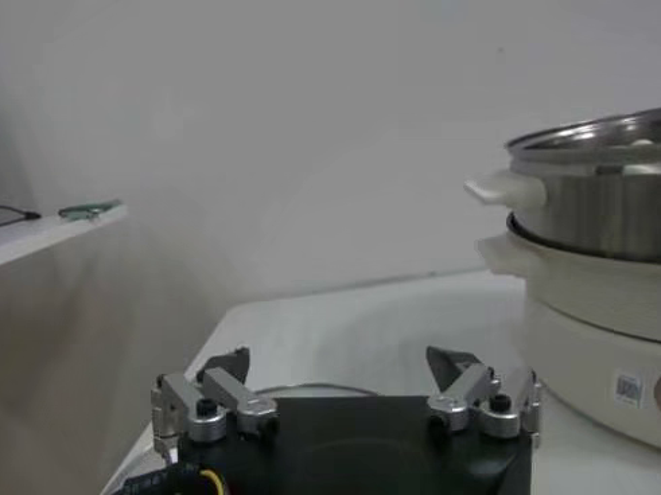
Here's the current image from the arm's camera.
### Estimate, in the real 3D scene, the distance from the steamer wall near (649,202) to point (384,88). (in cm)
It's about 46.3 cm.

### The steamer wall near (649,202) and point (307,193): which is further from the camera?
That would be point (307,193).

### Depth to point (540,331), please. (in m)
I'd estimate 0.386 m.

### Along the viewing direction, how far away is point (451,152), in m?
Estimated at 0.683 m.

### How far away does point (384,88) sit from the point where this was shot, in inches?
26.2 in, roughly.

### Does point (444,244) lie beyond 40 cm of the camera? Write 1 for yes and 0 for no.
1

